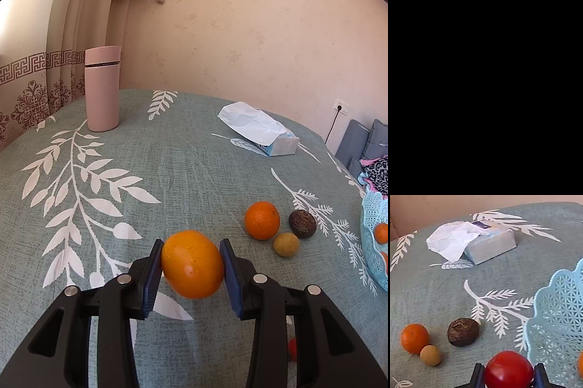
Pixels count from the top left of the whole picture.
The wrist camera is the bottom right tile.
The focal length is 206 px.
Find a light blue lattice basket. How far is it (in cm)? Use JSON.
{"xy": [577, 287], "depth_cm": 23.2}
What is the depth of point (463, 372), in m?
0.22
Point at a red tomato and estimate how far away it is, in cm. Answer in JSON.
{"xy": [509, 379], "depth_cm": 11.0}
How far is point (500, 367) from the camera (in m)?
0.11
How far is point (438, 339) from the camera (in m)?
0.26
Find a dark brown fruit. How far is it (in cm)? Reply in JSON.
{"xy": [463, 332], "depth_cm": 23.8}
